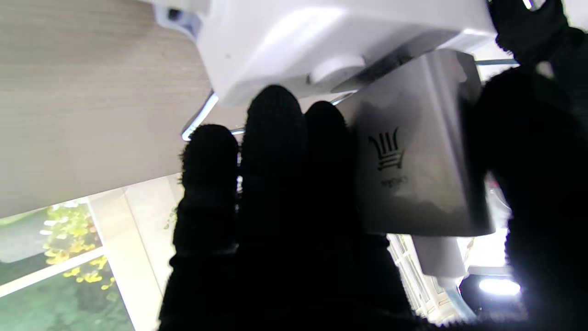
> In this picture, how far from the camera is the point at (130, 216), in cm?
I'd say 38.6 cm.
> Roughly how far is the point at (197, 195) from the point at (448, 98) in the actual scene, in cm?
Approximately 8.4 cm.
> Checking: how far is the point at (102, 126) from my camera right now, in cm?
I'd estimate 13.1 cm.
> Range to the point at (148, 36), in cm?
Close to 7.5 cm.
